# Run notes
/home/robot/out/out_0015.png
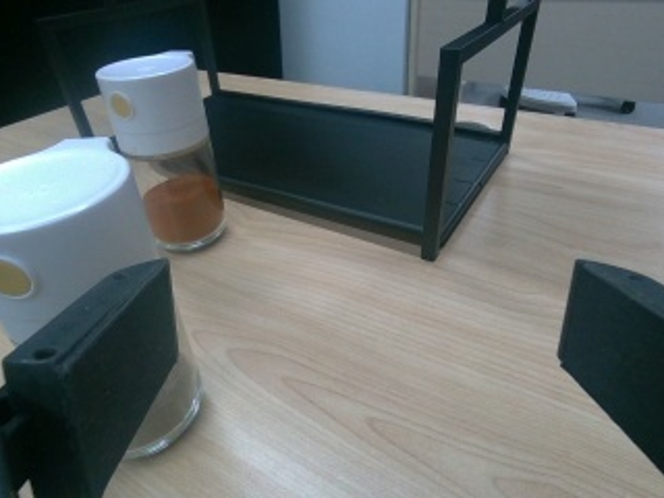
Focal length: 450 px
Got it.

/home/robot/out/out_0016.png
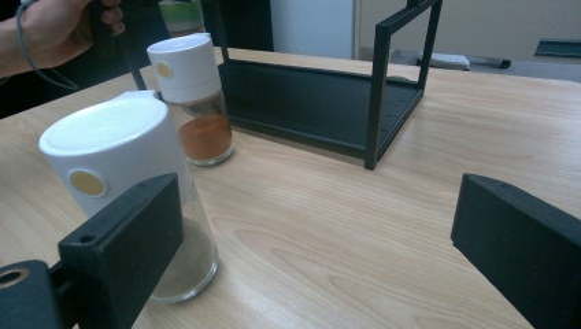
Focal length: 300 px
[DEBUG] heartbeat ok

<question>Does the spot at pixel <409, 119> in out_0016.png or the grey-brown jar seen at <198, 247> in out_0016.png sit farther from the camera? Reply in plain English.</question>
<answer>The spot at pixel <409, 119> in out_0016.png, it's more distant.</answer>
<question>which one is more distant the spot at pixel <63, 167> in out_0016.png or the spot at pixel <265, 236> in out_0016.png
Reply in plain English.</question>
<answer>The spot at pixel <265, 236> in out_0016.png is the more distant one.</answer>
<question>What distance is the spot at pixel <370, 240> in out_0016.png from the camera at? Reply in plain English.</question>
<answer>The spot at pixel <370, 240> in out_0016.png sits about 247 mm away.</answer>
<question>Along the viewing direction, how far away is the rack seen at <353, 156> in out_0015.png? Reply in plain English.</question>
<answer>It's 462 mm away.</answer>
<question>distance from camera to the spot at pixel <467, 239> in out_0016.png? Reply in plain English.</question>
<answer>The depth is 88 mm.</answer>
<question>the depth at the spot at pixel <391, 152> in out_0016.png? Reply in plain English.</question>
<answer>About 346 mm.</answer>
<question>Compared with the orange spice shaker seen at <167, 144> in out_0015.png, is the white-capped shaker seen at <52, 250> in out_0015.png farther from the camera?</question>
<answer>No.</answer>
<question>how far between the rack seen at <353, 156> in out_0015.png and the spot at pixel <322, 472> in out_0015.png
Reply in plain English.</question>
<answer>It comes to 323 mm.</answer>
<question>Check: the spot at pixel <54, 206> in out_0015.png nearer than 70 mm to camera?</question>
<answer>No.</answer>
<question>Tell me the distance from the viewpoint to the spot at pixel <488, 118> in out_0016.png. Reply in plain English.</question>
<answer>The depth is 385 mm.</answer>
